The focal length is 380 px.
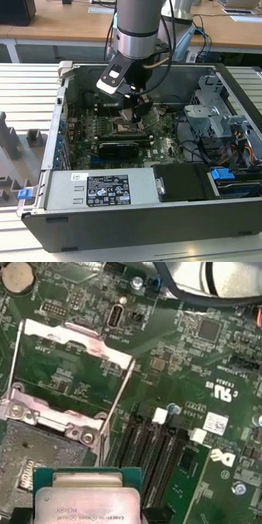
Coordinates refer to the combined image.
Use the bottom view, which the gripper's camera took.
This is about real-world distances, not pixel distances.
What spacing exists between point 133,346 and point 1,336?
0.271 feet

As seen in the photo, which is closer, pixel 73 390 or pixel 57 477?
pixel 57 477

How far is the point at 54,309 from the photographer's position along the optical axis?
9.03 inches

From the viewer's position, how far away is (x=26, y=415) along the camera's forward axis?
223 millimetres

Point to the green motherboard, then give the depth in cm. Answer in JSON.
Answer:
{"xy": [220, 383], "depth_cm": 24.4}

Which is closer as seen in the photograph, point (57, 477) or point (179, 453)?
point (57, 477)

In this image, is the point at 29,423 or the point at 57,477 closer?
the point at 57,477

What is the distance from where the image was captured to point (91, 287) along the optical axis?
0.23m

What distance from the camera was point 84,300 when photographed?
232 millimetres

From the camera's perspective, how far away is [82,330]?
0.23 meters

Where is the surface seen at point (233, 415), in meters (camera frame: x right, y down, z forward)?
(0.061, 0.013, 0.245)

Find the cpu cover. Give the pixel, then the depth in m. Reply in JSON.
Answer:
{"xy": [73, 339], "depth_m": 0.229}

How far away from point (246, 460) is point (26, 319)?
0.528 ft

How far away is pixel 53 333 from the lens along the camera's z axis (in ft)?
0.74

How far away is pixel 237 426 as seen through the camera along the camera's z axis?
0.24 metres

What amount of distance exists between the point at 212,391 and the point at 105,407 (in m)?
0.07

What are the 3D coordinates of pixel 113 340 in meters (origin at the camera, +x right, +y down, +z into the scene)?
(-0.011, -0.033, 0.235)

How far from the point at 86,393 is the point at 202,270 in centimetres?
11.2

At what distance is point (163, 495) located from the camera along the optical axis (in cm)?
23.3
